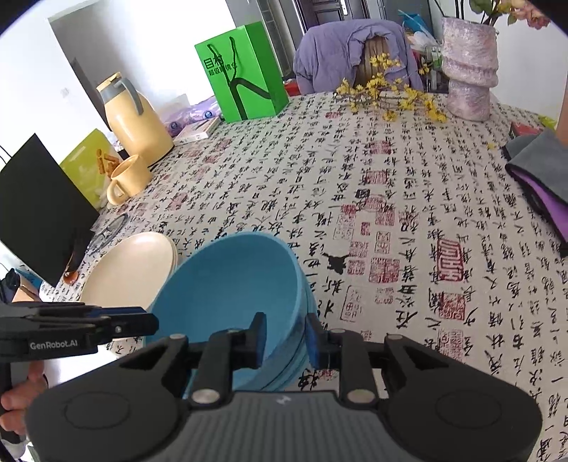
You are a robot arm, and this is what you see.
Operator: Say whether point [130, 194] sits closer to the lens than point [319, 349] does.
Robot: no
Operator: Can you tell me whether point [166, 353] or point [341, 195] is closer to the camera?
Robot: point [166, 353]
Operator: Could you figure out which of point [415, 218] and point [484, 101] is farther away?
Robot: point [484, 101]
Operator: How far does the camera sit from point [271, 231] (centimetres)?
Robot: 38.2 cm
